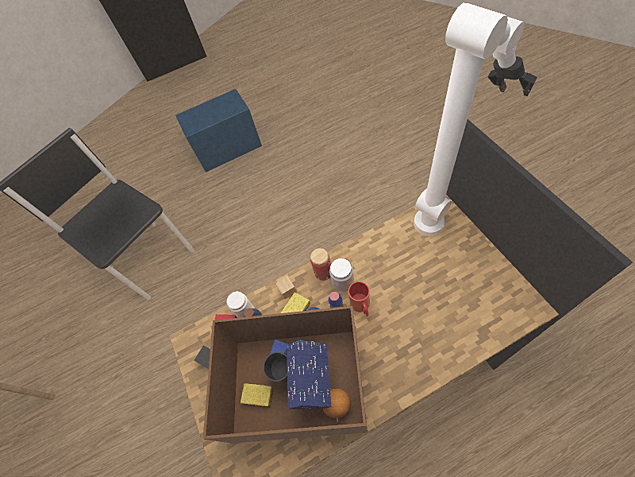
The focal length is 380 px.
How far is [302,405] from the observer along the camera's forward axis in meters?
0.94

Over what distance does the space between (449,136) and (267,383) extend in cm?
89.9

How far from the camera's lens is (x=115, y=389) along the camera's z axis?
2027mm

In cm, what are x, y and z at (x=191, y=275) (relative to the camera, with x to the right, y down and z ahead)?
(-77.4, 22.7, 232.8)

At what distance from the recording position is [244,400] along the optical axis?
1136 millimetres

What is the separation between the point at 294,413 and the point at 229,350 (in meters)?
0.27

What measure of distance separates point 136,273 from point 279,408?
163.8 cm

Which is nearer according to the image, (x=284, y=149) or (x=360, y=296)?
(x=360, y=296)

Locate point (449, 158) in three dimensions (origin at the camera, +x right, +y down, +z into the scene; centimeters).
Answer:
(37.1, -22.4, 106.1)

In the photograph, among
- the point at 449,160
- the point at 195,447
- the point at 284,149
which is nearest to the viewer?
the point at 449,160

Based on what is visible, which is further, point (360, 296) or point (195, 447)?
point (195, 447)

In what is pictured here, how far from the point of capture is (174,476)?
1782mm

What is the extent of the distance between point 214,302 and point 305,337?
1.13 meters

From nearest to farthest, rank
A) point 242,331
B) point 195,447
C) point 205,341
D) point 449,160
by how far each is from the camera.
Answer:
point 449,160 → point 242,331 → point 205,341 → point 195,447

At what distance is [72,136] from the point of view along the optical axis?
73.40 inches

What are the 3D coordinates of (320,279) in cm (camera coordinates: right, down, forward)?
(1.0, 14.4, 133.2)

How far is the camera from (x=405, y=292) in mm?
1282

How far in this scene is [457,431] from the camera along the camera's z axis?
1.73 m

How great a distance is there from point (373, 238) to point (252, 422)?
0.73 meters

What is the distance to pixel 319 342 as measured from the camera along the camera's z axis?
4.031 feet

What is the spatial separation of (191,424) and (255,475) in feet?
3.22

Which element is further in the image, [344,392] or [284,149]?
[284,149]

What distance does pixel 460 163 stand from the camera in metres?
1.28
